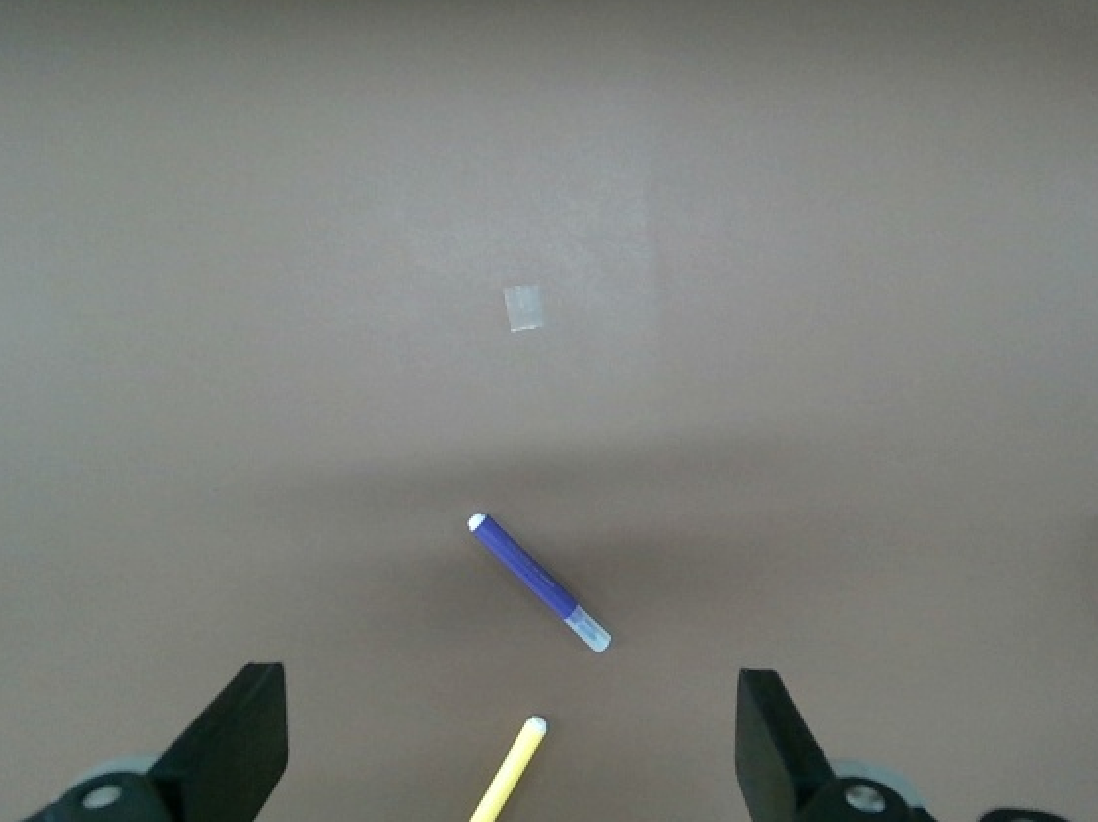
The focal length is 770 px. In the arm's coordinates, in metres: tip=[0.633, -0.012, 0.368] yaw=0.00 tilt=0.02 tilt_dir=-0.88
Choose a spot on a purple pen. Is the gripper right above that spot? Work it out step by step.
Purple pen: at (483, 527)
Spot straight below the gripper: (542, 431)
Offset right in the image: about -0.042 m
Offset up in the image: about -0.067 m
Image right, in the arm's axes = (cos(yaw), sin(yaw)) = (cos(0.00), sin(0.00)) = (1.000, 0.000)
Image up, in the arm's axes = (-sin(yaw), cos(yaw)) = (0.000, 1.000)
Move = offset right * image right + offset up * image up = -0.042 * (1.000, 0.000) + (-0.067) * (0.000, 1.000) = (-0.042, -0.067) m
Target = tip + move = (0.633, -0.012) + (-0.042, -0.067) = (0.591, -0.079) m
Distance to move = sqrt((-0.042)^2 + (-0.067)^2) = 0.079 m
Lined up (within 0.02 m)? 0.079 >= 0.02, so no
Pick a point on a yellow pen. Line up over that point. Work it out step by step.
Yellow pen: at (531, 734)
Spot straight below the gripper: (542, 431)
Offset right in the image: about -0.012 m
Offset up in the image: about -0.222 m
Image right, in the arm's axes = (cos(yaw), sin(yaw)) = (cos(0.00), sin(0.00)) = (1.000, 0.000)
Image up, in the arm's axes = (-sin(yaw), cos(yaw)) = (0.000, 1.000)
Move = offset right * image right + offset up * image up = -0.012 * (1.000, 0.000) + (-0.222) * (0.000, 1.000) = (-0.012, -0.222) m
Target = tip + move = (0.633, -0.012) + (-0.012, -0.222) = (0.621, -0.234) m
Distance to move = sqrt((-0.012)^2 + (-0.222)^2) = 0.222 m
Lined up before moving (within 0.02 m)? 0.222 >= 0.02, so no
